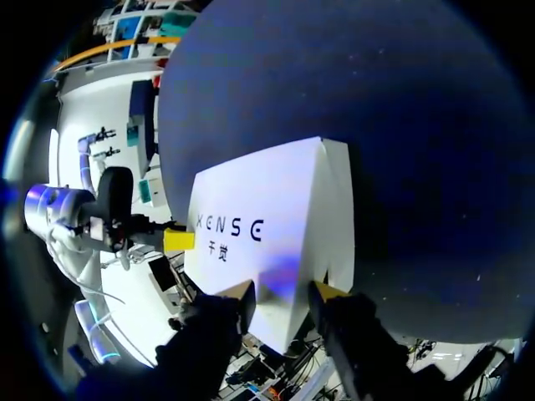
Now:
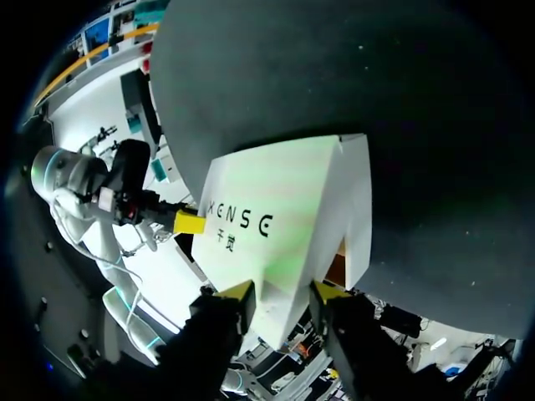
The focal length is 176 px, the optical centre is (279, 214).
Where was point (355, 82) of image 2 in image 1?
[339, 90]
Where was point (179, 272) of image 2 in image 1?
[149, 300]
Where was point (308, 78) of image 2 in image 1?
[300, 90]
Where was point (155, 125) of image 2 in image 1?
[151, 142]
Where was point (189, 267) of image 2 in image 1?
[160, 298]
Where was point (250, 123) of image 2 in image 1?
[241, 134]
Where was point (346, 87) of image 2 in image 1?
[331, 94]
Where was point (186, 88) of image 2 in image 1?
[190, 101]
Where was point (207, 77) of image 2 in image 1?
[211, 91]
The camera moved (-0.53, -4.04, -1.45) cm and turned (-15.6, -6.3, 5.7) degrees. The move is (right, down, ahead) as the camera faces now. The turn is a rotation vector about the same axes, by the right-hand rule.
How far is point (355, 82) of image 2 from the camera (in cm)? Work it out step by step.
Same point in image 1: (339, 90)
Lens distortion: too large to triangulate
Depth ~ 8.8 cm
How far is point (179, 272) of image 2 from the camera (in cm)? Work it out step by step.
Same point in image 1: (149, 300)
Lens distortion: too large to triangulate
Depth ~ 290.1 cm
